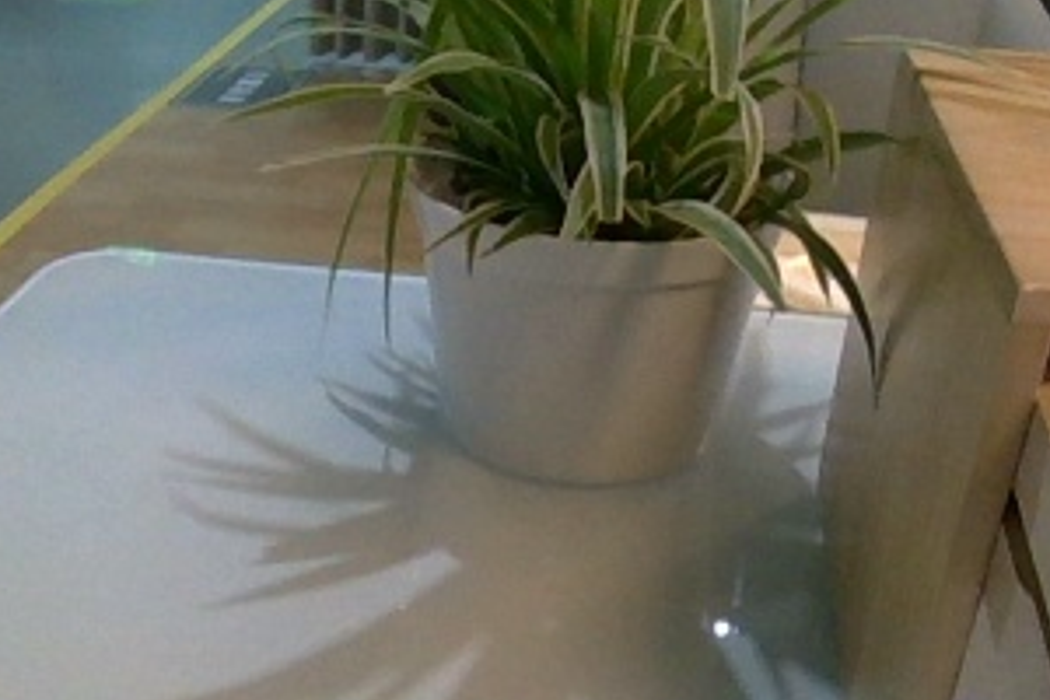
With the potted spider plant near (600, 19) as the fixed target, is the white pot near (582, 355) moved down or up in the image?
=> up
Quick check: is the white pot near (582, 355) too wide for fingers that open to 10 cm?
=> Yes.
